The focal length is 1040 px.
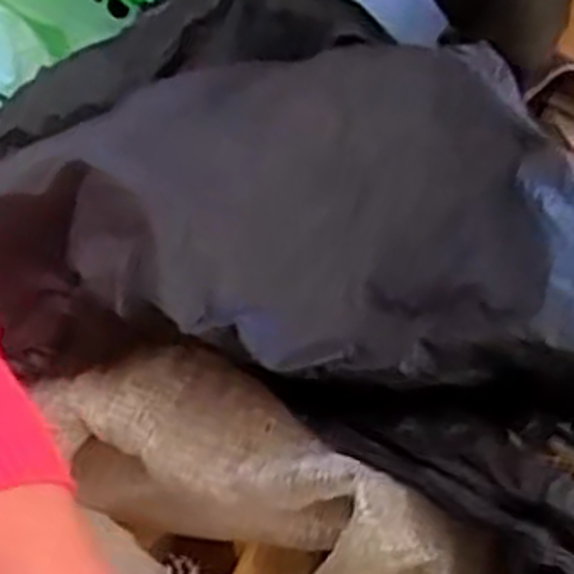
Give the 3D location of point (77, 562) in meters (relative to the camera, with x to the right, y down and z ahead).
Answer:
(-0.053, 0.070, 0.259)

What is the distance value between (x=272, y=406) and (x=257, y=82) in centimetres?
16.0

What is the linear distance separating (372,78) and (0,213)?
18.5 cm

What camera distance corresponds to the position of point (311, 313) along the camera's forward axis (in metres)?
0.45

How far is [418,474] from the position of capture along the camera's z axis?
1.341 ft

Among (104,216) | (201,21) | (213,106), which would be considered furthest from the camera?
(201,21)

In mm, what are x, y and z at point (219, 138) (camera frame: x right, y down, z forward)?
(-32, -69, 511)

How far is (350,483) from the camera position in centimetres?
39.5

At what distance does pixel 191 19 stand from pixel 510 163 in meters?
0.37

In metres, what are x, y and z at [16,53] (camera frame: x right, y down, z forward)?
(-0.220, -0.187, 0.894)

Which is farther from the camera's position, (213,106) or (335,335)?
(213,106)

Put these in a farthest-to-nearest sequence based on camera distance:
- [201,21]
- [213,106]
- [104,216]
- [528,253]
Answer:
[201,21] > [213,106] > [104,216] > [528,253]

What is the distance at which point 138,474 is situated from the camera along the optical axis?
1.536 feet

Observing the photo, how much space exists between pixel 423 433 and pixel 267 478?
67mm

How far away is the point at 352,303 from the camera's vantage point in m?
0.45

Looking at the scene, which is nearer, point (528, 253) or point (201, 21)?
point (528, 253)

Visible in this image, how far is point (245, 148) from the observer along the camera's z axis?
0.51m

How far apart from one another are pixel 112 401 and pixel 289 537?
10.2cm

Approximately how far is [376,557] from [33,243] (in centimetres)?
22.3

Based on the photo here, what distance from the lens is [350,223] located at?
47.7 centimetres

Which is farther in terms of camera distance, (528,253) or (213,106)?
(213,106)

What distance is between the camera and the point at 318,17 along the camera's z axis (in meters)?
0.70

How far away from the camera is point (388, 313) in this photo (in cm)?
44.2
